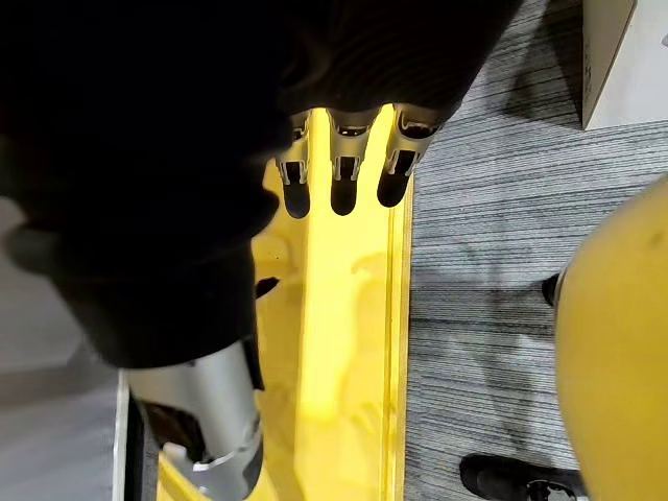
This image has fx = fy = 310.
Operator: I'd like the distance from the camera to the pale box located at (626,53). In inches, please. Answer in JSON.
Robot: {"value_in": 12.6}
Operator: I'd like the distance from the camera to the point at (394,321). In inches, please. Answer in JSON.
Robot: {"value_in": 17.3}
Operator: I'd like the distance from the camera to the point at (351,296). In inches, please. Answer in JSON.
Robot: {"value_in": 17.5}
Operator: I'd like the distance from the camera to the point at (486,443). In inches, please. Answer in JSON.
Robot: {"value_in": 21.4}
